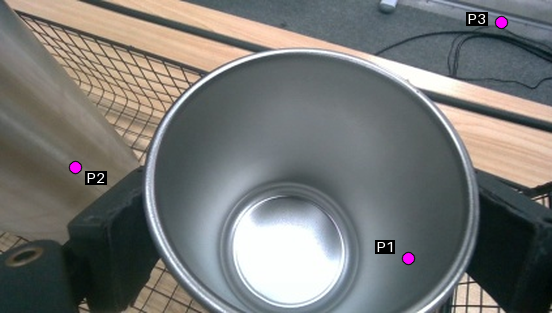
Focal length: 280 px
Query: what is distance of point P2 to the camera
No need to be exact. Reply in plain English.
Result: Depth: 15 centimeters.
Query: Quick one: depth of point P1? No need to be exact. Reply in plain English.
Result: Maybe 8 centimeters.
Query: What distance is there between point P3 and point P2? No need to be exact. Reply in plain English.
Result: That's roughly 176 centimeters.
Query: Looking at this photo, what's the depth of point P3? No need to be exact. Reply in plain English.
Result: I'd say 131 centimeters.
